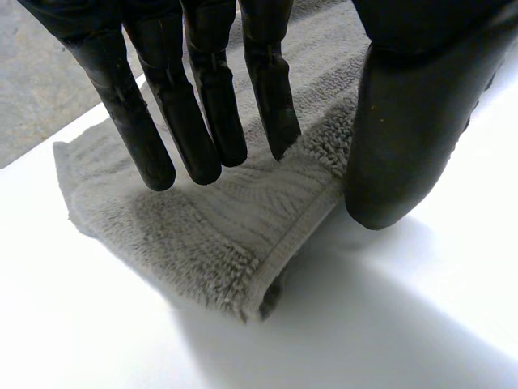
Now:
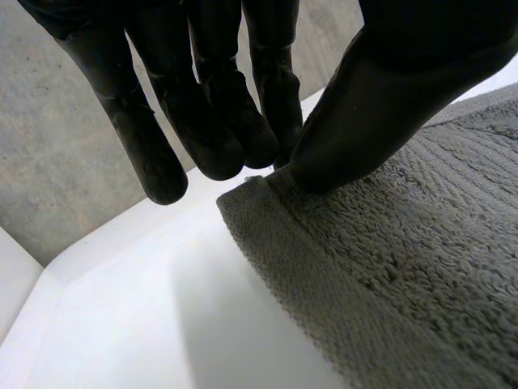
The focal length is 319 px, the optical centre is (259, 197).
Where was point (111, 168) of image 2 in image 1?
out of view
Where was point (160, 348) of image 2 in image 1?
[7, 245]
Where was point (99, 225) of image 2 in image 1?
out of view
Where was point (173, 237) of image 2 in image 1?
[35, 179]
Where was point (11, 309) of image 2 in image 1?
out of view
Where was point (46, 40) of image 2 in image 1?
out of view
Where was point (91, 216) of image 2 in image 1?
out of view
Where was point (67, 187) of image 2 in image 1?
out of view
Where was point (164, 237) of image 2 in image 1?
[29, 181]
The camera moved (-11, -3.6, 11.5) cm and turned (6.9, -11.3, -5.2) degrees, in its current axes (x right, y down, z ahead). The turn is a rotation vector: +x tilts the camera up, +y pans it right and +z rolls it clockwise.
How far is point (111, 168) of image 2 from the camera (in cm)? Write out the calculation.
In image 1: out of view, so can't triangulate
Depth ≈ 48.9 cm
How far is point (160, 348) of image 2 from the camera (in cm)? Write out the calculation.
In image 1: (7, 245)
Lens distortion: small
With the camera's turn undone = (7, 245) rotated by (-6.9, 11.3, 5.2) degrees = (88, 259)
Shift in y = 259 - 348 = -89 px
Pixels from centre = 259 - 197 = 62 px
Depth = (focal length × move down - pixels from centre × move ahead) / shift = (319 × (-3.6) - 62 × 11.5) / (-89) = (-1148.4 - 713) / (-89) = -1861.4 / (-89) = 20.9 cm
